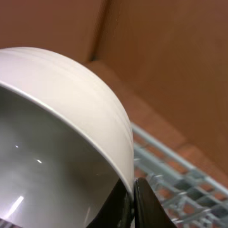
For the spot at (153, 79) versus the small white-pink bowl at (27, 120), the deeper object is the spot at (153, 79).
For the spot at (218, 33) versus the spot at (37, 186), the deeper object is the spot at (218, 33).
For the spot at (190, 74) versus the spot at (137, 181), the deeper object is the spot at (190, 74).
